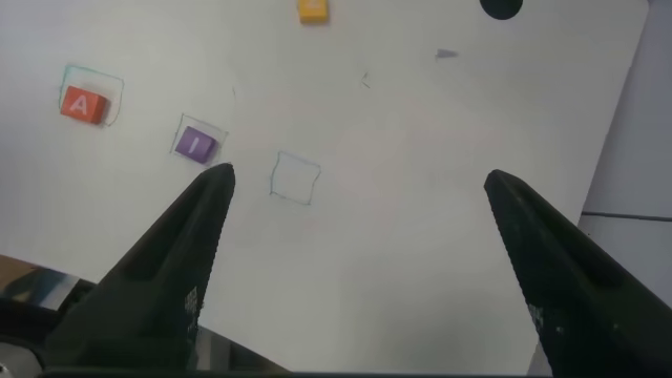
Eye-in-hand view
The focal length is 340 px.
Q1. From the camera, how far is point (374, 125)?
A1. Approx. 15.7 inches.

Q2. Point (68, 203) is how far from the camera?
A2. Approx. 13.9 inches.

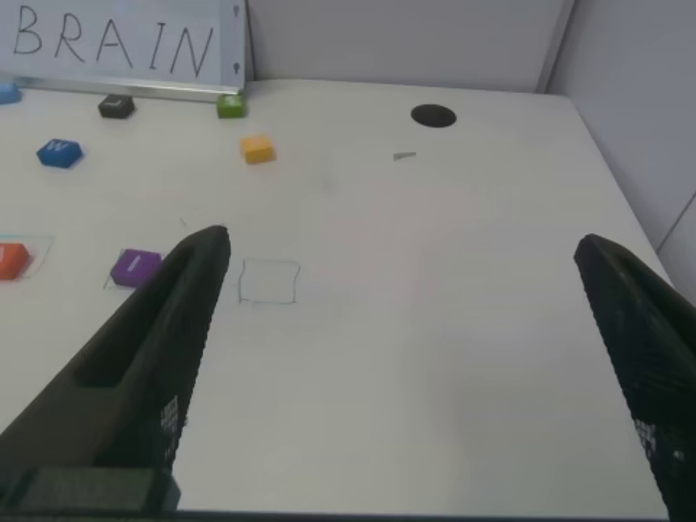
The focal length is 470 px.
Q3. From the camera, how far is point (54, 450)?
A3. Approx. 2.6 inches.

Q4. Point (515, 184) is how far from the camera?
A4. Approx. 20.1 inches.

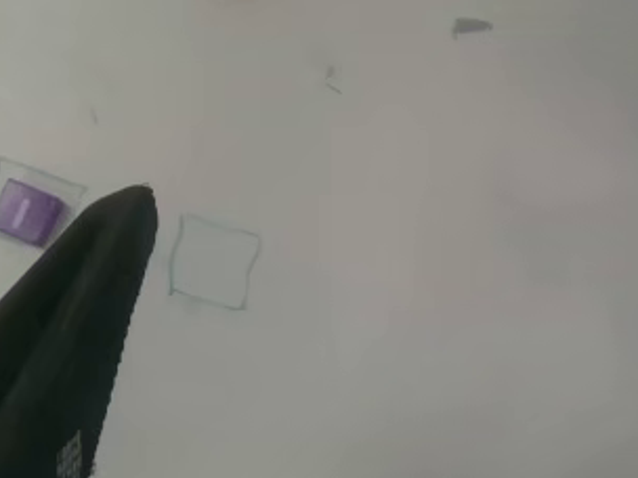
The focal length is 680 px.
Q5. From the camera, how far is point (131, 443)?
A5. Approx. 15.7 inches.

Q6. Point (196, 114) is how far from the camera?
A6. Approx. 16.9 inches.

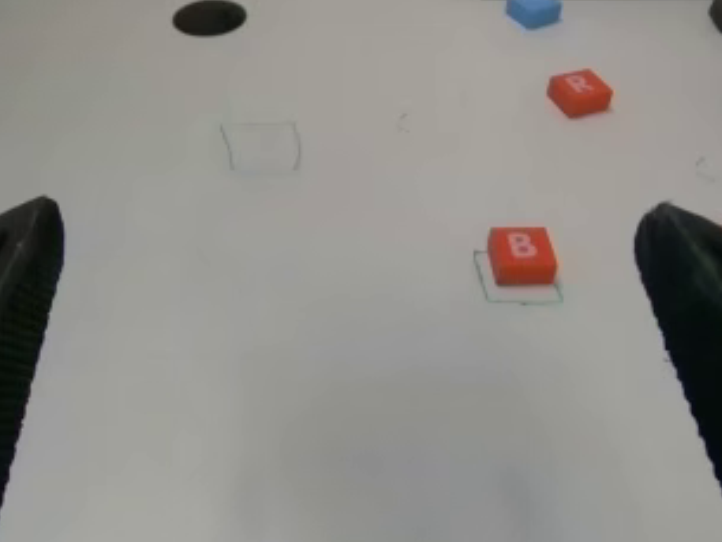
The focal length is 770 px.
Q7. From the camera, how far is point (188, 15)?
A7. Approx. 23.4 inches.

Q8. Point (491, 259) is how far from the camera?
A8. Approx. 16.4 inches.

